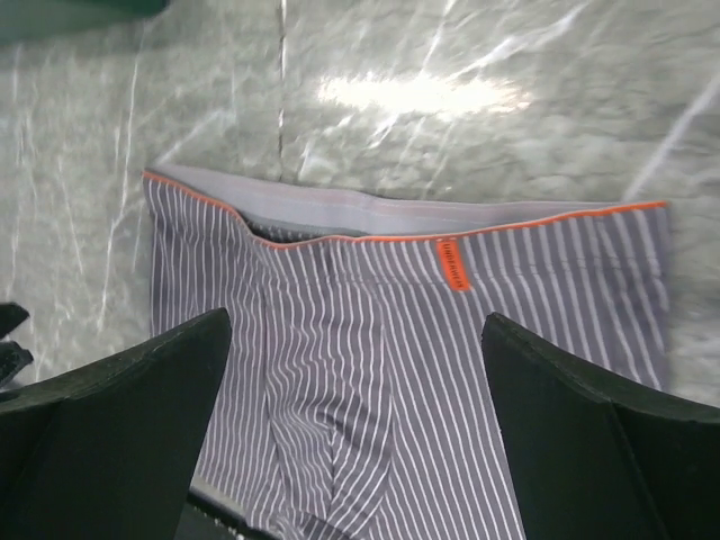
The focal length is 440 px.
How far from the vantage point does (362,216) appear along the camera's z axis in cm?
23.1

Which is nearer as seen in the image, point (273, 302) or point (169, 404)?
point (169, 404)

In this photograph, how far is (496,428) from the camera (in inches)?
9.06

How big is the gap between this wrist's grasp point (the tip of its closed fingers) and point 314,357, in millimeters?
137

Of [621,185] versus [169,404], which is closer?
[169,404]

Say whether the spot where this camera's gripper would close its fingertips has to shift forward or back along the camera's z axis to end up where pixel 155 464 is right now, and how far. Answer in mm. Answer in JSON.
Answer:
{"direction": "back", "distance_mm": 49}

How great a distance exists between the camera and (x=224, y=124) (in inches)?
10.48

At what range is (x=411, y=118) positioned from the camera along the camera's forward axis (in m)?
0.212

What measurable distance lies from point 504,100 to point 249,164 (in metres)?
0.150

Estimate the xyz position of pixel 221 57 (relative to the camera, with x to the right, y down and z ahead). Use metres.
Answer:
(-0.086, -0.122, 0.256)

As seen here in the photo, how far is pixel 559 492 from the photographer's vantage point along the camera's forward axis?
0.089 meters

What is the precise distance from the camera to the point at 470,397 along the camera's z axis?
0.766ft

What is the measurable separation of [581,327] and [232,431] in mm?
261

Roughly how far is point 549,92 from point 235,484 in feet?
1.143

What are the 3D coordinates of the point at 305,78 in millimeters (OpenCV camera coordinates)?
(-34, -100, 233)

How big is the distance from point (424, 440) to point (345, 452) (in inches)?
2.37

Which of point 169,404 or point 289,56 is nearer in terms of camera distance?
point 169,404

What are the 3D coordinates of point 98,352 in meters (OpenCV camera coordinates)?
(-0.246, 0.077, 0.399)

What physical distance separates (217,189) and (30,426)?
0.231m

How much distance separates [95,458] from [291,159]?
196 mm

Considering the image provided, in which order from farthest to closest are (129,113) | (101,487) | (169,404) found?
(129,113)
(169,404)
(101,487)

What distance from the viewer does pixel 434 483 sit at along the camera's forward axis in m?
0.258

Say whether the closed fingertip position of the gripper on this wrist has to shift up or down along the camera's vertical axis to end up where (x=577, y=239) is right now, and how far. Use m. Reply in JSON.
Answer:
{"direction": "up", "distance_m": 0.031}

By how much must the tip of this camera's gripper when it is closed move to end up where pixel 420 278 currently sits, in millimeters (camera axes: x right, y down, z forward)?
(32, -13, 80)

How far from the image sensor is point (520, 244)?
0.201 m

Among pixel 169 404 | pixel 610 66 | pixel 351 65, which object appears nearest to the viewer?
pixel 169 404

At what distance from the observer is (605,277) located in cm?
18.9
